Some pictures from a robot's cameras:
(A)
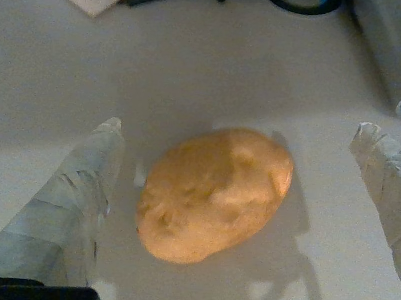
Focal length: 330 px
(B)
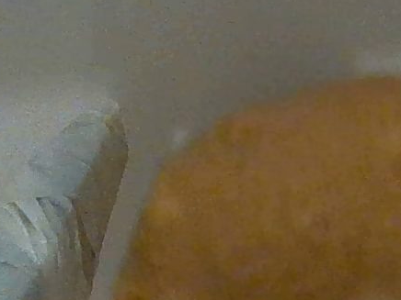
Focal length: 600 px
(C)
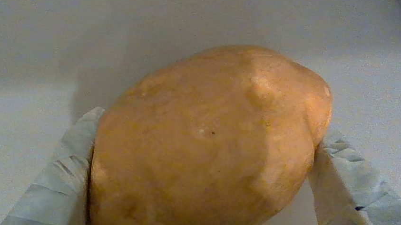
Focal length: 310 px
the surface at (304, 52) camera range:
19.5 cm.
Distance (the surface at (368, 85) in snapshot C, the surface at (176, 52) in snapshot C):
11.2 cm.
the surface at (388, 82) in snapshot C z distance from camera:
19.0 cm.
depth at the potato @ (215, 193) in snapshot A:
18.0 cm.
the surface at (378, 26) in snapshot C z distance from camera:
20.2 cm.
